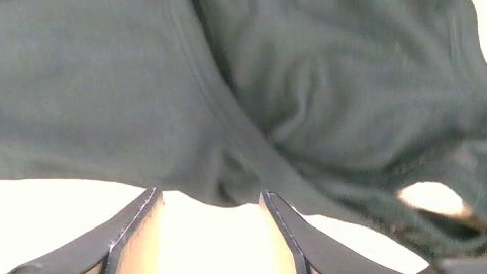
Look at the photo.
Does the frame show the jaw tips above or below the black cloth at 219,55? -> Below
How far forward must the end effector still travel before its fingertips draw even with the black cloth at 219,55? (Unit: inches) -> Roughly 4 inches
